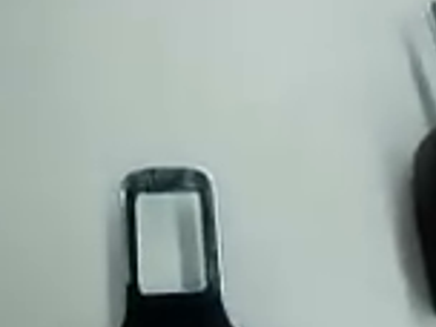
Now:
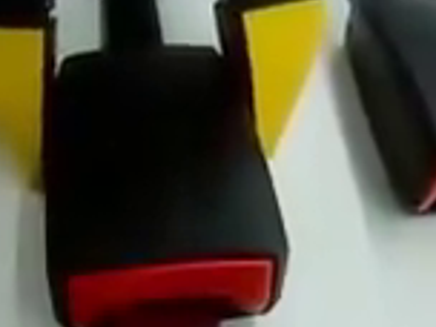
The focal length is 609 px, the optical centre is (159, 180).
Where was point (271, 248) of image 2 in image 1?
out of view
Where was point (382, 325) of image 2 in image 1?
out of view
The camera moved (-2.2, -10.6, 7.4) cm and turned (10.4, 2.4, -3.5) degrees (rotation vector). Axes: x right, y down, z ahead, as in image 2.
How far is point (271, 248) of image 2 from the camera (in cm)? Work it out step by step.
In image 1: out of view, so can't triangulate
Depth by eye ≈ 12.7 cm
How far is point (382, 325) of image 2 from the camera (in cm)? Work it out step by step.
In image 1: out of view, so can't triangulate
Depth by eye ≈ 15.1 cm
